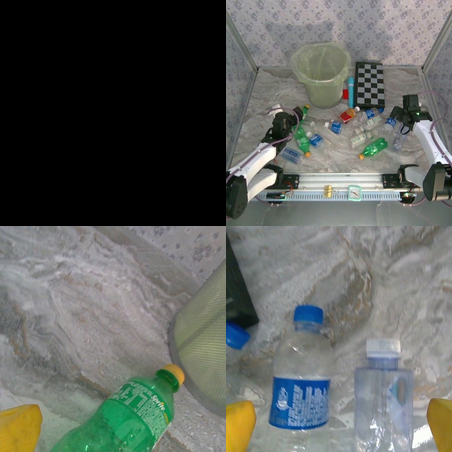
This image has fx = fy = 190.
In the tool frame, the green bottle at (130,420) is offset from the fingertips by 0 cm left, 5 cm down and 4 cm forward.
